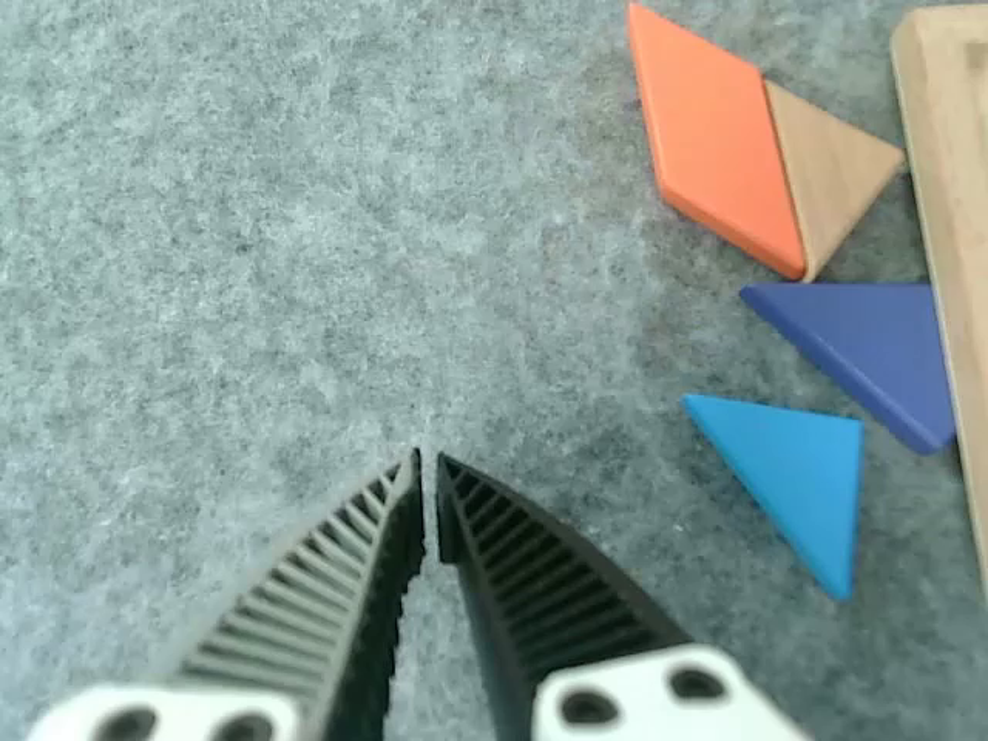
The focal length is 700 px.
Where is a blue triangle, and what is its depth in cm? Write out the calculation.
Pixel: (789, 471)
Edges: (759, 503), (862, 423)
Size in the image = sqrt((862 - 759)**2 + (503 - 423)**2) = 130 px
Real size ~ 2.4 cm
Distance from the camera = focal length * real size / size in the image = 700 * 2.4 / 130 = 12.9 cm
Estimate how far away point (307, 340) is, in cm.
16.1
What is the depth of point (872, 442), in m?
0.136
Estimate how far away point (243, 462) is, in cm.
15.6
